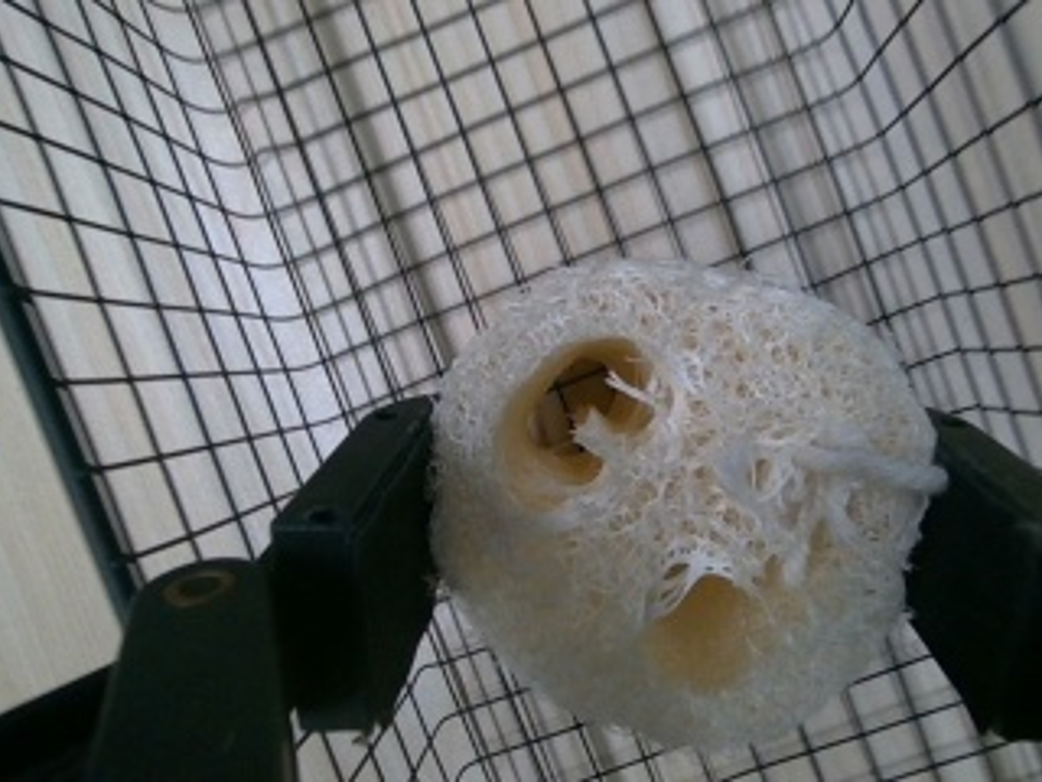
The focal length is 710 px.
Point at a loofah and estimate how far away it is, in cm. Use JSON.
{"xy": [688, 477], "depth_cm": 7.0}
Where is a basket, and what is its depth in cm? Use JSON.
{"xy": [271, 184], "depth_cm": 17.4}
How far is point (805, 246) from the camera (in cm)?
16.6
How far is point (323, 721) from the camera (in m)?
0.07
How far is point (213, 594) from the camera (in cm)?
6.3
